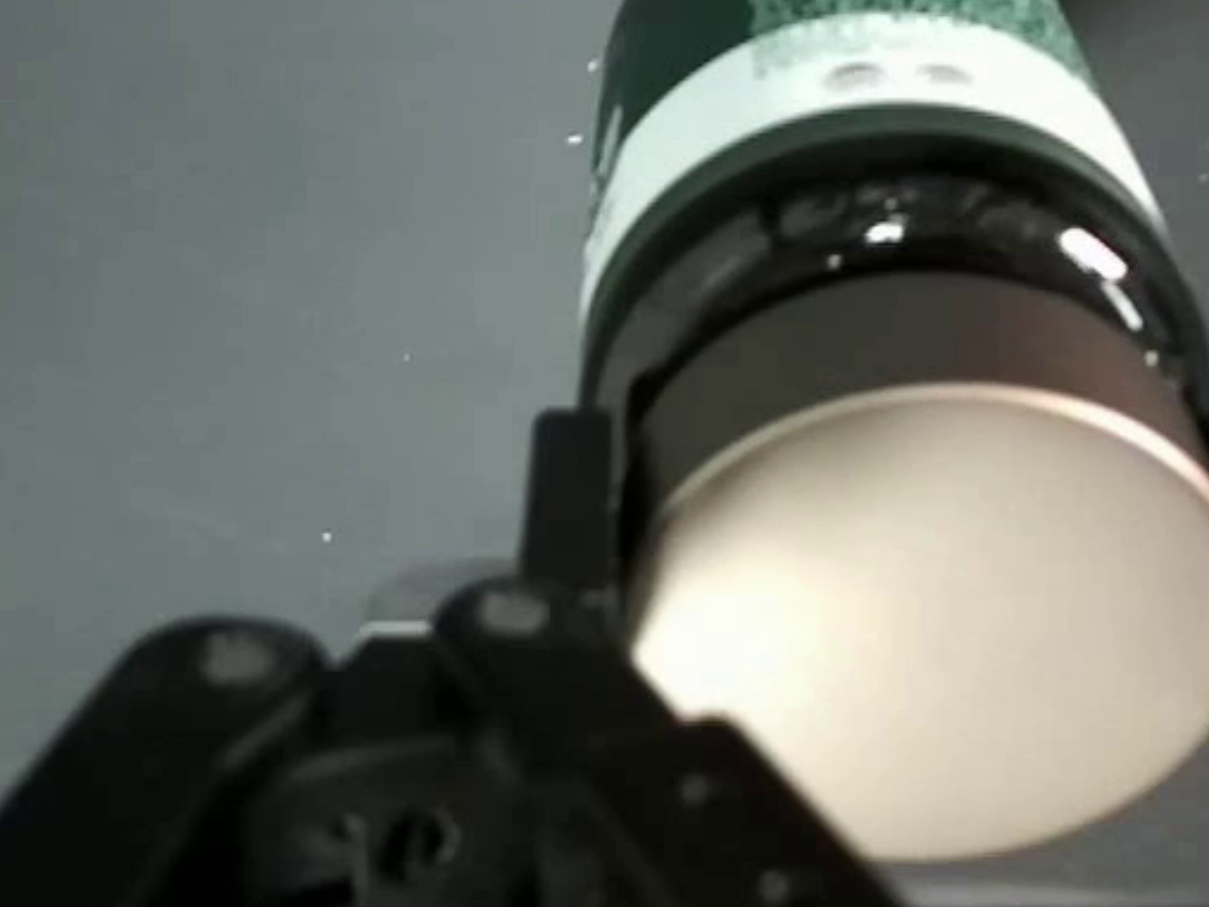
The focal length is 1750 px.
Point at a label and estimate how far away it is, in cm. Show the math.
Location: (836, 3)
Endpoints: (598, 113), (1071, 38)
Size in pixels = √((1071 − 598)² + (113 − 38)²) = 479 px
True size ≈ 5.7 cm
Distance from the camera = focal length × true size / size in pixels = 1750 × 5.7 / 479 = 20.8 cm
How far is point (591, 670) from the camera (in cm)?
11.6
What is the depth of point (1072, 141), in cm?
17.8
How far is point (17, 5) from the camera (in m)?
0.283
